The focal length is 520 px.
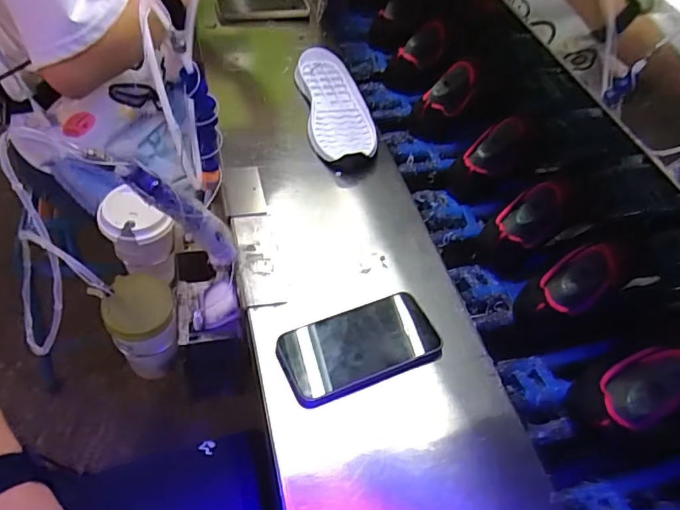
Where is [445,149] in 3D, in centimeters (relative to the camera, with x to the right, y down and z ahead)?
(17.4, -17.5, 86.1)

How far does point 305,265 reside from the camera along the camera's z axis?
1.981 ft

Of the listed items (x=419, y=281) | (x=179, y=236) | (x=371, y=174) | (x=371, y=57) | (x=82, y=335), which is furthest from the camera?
(x=82, y=335)

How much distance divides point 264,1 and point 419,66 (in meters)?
0.394

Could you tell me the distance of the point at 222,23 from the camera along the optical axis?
39.89 inches

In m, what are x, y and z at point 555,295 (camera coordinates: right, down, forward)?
(0.242, 0.046, 0.583)

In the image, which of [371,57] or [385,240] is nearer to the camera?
[385,240]

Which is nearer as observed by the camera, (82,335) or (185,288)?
(185,288)

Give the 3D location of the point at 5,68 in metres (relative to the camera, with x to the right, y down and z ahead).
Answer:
(-0.458, -0.255, 0.716)

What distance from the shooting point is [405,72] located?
97.0 cm

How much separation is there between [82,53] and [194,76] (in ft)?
0.364

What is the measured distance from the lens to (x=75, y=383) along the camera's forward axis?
4.127 feet

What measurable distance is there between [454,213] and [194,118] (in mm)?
384

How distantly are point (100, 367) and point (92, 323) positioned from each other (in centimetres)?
10.9

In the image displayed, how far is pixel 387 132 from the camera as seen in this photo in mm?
882

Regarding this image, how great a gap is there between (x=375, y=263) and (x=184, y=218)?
23.0cm

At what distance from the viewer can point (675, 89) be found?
77.4 centimetres

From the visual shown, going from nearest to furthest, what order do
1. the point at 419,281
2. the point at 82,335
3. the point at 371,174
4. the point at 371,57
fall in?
the point at 419,281
the point at 371,174
the point at 371,57
the point at 82,335

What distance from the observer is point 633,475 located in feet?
1.756

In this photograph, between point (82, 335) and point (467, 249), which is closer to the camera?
point (467, 249)

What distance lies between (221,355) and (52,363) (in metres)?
0.835

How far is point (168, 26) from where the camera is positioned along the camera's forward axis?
529 mm

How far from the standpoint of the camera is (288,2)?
1090mm
